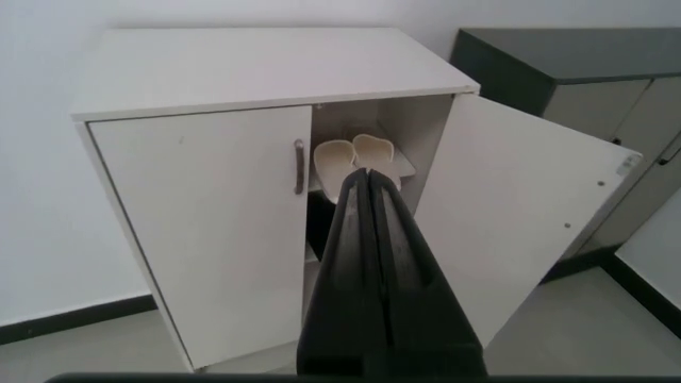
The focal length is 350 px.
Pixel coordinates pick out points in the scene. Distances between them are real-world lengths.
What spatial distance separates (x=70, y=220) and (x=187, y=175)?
40.4 centimetres

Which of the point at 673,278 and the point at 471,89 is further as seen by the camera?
the point at 673,278

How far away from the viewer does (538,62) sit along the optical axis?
0.498m

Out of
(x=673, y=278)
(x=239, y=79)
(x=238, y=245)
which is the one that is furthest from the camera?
(x=673, y=278)

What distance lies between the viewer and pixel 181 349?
1.810 feet

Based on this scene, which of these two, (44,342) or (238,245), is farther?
(44,342)

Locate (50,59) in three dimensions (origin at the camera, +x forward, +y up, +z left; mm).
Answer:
(445, 175, 369)

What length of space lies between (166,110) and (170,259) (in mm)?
194

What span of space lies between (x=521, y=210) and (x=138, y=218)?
44.8 cm

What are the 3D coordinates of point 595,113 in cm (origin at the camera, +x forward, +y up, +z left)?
(52.2, 12.5, -39.0)

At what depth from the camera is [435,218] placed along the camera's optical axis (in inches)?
21.03

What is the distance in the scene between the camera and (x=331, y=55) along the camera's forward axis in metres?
0.423

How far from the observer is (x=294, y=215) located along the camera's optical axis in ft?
1.454

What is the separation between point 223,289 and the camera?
0.490m

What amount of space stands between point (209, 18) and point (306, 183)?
0.272 meters

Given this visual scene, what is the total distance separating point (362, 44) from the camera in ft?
1.542

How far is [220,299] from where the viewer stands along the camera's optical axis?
502mm

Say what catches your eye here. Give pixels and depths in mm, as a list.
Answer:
- cream slippers (356, 159): 536 mm
